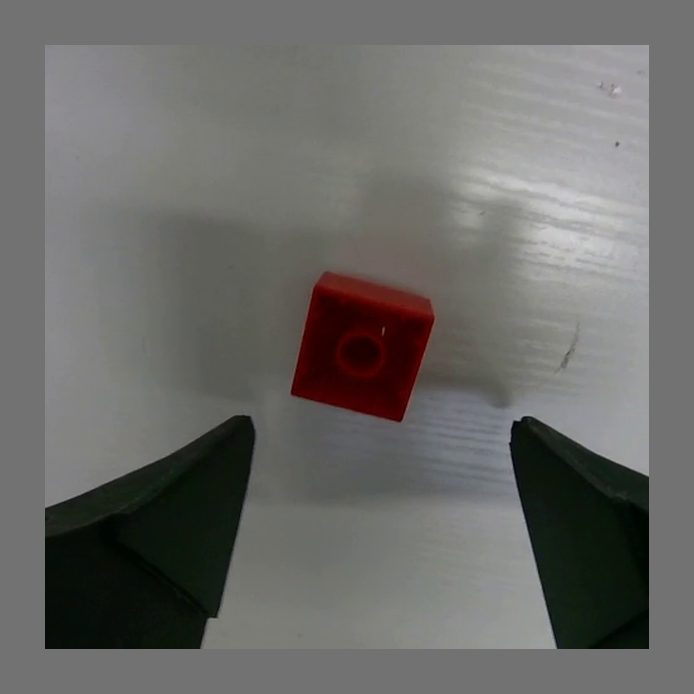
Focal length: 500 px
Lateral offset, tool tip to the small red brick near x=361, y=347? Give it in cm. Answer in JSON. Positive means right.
{"right_cm": -0.5}
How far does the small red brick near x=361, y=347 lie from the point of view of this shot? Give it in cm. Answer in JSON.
{"estimate_cm": 13.2}
